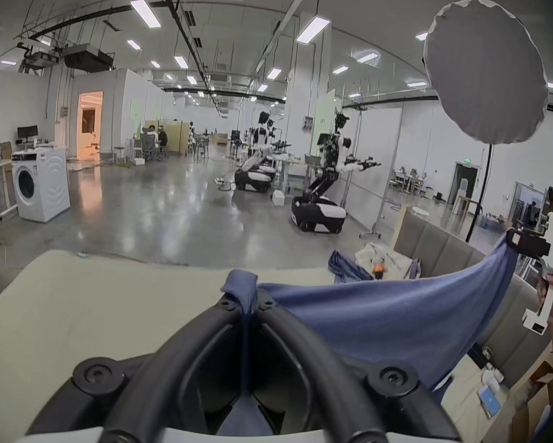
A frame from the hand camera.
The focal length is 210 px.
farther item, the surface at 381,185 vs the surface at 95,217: surface at 381,185
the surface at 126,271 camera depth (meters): 0.74
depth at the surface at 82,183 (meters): 2.83
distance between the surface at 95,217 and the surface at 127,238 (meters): 0.75
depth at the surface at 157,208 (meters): 2.57
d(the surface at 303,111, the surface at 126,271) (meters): 5.95
